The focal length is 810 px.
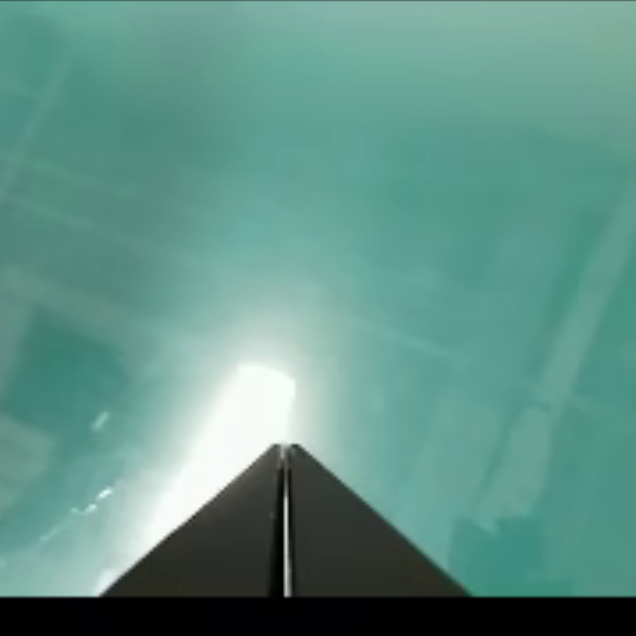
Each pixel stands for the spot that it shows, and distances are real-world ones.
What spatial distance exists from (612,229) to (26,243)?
0.971 feet

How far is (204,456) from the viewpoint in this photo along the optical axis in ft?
1.266

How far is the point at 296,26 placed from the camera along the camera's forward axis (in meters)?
0.446

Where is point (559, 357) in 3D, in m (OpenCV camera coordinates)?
(0.108, 0.018, 0.377)

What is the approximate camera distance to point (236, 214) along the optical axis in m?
0.425

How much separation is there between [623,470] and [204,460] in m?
0.186

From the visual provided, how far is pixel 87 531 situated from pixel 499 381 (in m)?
0.206

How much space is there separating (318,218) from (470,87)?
99mm

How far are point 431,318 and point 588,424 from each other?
83 mm

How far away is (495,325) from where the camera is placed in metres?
0.386

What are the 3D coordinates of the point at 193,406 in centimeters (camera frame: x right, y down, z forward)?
(-6.1, 4.4, 39.4)

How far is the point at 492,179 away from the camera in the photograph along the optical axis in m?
0.402

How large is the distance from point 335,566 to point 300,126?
1.134 ft

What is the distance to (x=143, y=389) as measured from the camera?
397mm

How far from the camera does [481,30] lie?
423mm

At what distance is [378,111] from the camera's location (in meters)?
0.423

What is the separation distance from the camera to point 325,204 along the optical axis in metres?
0.418

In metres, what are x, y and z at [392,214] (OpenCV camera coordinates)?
(0.036, -0.051, 0.408)
